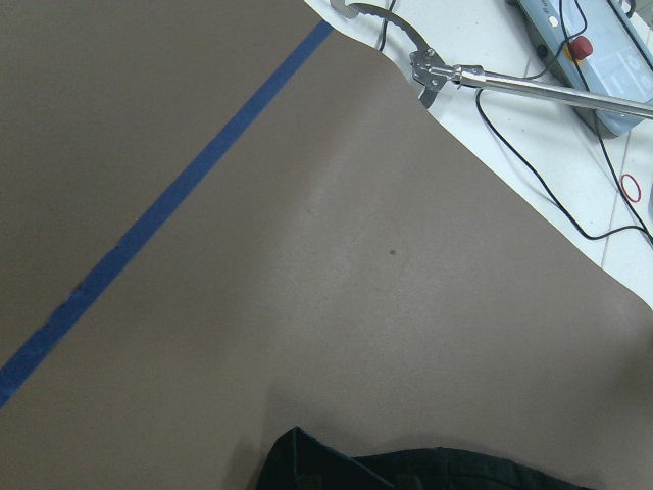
I want to know how far the surface at [579, 274] is from the surface at [164, 462]. Reply in plain English. The surface at [579, 274] and the surface at [164, 462] sit about 12.7 inches from each other.
I want to know how far the surface at [114, 294] is from the surface at [212, 423]. Reply in plain English. The surface at [114, 294] and the surface at [212, 423] sit about 2.9 inches from each other.
I want to know how far the surface at [263, 47] is from the surface at [379, 326]. Reply in plain English. The surface at [263, 47] and the surface at [379, 326] sit about 7.3 inches from each other.
Please report the distance between the lens and the surface at [379, 326]. Reply in plain English. Along the camera's viewing axis, the surface at [379, 326] is 10.9 inches out.
Could you estimate how far the surface at [579, 274] is from the camera? Reply in plain English. The z-distance from the camera to the surface at [579, 274] is 14.6 inches.
Tell me the distance from the viewpoint to the surface at [164, 462]. Reply in plain English. The camera sees the surface at [164, 462] at a depth of 8.1 inches.
For this image, determine the depth of the surface at [212, 423]. Reply in plain English. From the viewpoint of this photo, the surface at [212, 423] is 8.7 inches away.
The surface at [263, 47] is how far from the camera? Reply in plain English. From the look of it, the surface at [263, 47] is 11.7 inches from the camera.
